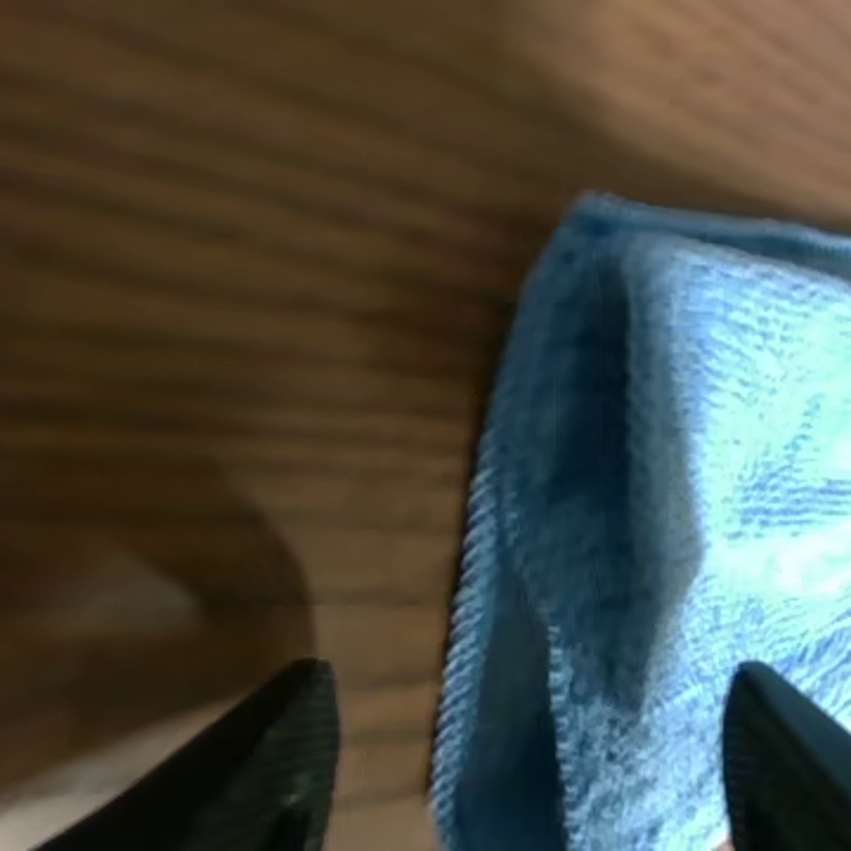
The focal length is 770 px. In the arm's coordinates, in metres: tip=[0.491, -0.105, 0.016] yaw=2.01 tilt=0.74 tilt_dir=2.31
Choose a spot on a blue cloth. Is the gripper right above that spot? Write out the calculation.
Blue cloth: at (809, 410)
Going straight down, the gripper lands at: (402, 619)
Offset right in the picture ≈ 0.070 m
Offset up in the picture ≈ 0.026 m
Picture right, in the arm's axes = (cos(yaw), sin(yaw)) = (cos(2.01), sin(2.01)) = (-0.425, 0.905)
Picture up, in the arm's axes = (-sin(yaw), cos(yaw)) = (-0.905, -0.425)
Move = offset right × picture right + offset up × picture up = 0.070 × (-0.425, 0.905) + 0.026 × (-0.905, -0.425) = (-0.053, 0.052) m
New position = tip + move = (0.491, -0.105) + (-0.053, 0.052) = (0.438, -0.053) m
Distance to move = √((-0.053)² + 0.052²) = 0.074 m
Lined up (within 0.02 m)? 0.074 ≥ 0.02, so no
